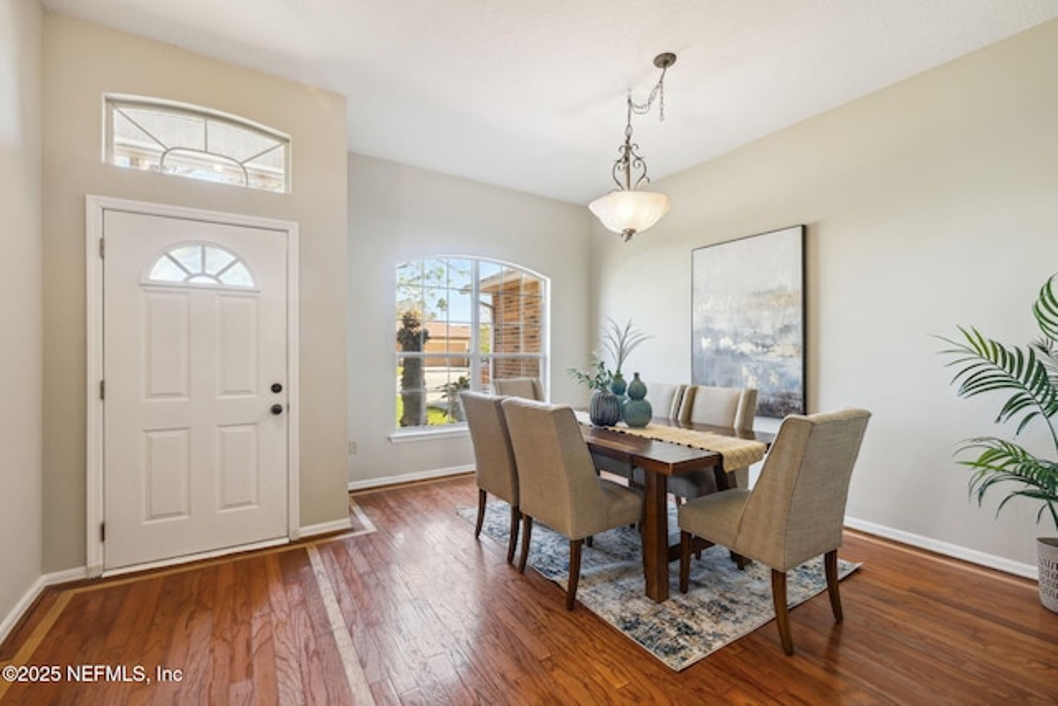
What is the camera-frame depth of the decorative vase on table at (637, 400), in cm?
284.6
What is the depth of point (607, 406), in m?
2.869
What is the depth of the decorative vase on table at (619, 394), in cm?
300.6
